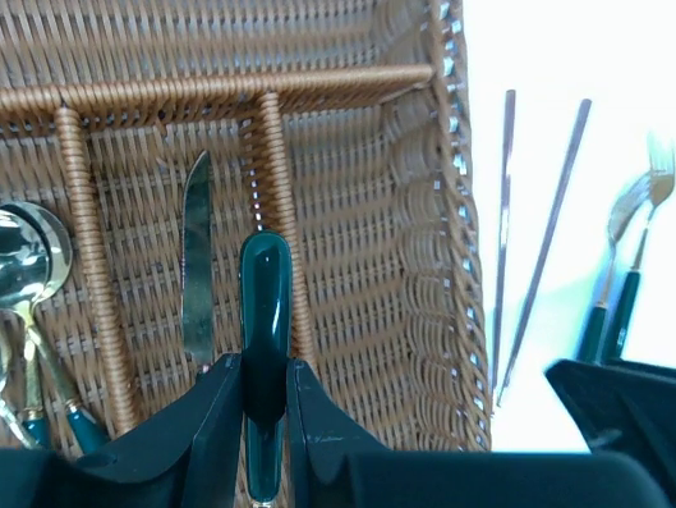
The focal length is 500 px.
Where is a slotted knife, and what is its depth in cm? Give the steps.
Location: (198, 274)
Edges: (198, 159), (198, 366)
Span in the image = 366 - 159 = 207 px
True span ≈ 10.8 cm
Depth = focal length × true span / span in the image = 500 × 10.8 / 207 = 26.1 cm
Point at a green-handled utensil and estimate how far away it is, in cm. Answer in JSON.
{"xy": [265, 301], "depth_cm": 13.4}
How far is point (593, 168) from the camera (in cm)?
37.1
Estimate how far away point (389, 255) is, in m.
0.306
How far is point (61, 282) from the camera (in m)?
0.235
